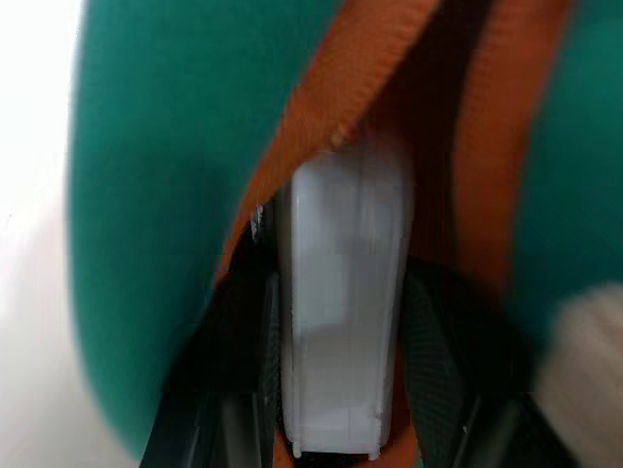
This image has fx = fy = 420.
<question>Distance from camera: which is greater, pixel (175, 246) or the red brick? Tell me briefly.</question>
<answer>I can't see the red brick here.</answer>
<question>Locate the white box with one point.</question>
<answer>(345, 303)</answer>
